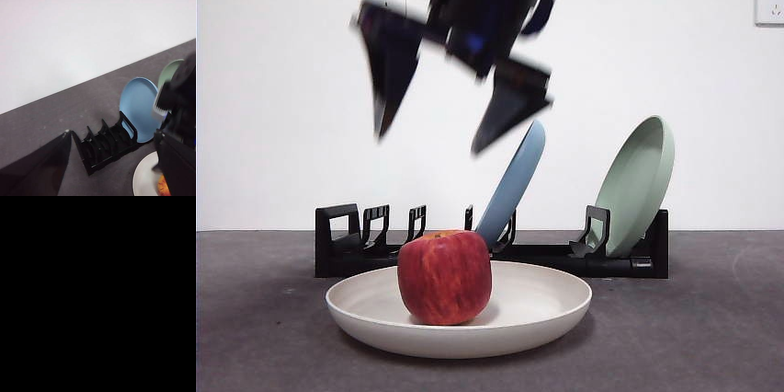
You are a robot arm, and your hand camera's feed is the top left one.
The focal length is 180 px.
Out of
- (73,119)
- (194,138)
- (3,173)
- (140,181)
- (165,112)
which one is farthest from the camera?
(73,119)

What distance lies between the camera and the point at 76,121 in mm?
728

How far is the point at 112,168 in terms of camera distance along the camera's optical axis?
0.54 metres

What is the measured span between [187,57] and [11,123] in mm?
740

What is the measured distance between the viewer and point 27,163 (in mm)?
88

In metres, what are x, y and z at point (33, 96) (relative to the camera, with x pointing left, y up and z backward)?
(0.296, 0.005, -0.883)

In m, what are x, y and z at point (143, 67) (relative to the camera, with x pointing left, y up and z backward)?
(-0.231, 0.156, -0.919)

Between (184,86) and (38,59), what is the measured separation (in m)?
0.68

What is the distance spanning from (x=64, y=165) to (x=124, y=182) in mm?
441

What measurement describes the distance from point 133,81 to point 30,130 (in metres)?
0.44

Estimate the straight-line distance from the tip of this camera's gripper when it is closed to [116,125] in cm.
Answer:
51.2

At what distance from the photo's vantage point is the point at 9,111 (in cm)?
86.4

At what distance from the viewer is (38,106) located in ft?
2.80

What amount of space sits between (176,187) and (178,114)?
0.19 meters

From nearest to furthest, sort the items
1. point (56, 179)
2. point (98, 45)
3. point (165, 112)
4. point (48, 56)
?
point (56, 179)
point (165, 112)
point (48, 56)
point (98, 45)

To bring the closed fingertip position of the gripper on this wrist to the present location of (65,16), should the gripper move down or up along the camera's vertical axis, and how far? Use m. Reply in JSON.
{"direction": "up", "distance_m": 0.347}

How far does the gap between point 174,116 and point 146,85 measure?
285 millimetres

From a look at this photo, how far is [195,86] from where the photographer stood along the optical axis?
0.760 feet

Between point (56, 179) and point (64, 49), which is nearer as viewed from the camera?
point (56, 179)

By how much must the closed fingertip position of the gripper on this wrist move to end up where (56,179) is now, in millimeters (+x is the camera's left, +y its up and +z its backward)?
(34, -18, 26)

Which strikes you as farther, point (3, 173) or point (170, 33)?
point (170, 33)

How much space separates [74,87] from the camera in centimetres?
91.5

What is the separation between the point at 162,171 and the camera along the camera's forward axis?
0.379 ft

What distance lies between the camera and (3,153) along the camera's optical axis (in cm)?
67.8

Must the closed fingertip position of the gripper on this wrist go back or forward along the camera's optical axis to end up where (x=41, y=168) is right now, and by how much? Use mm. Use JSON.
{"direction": "back", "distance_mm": 42}

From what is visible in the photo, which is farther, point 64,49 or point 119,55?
point 119,55

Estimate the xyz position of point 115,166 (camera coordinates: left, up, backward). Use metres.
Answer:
(-0.052, -0.202, -0.548)
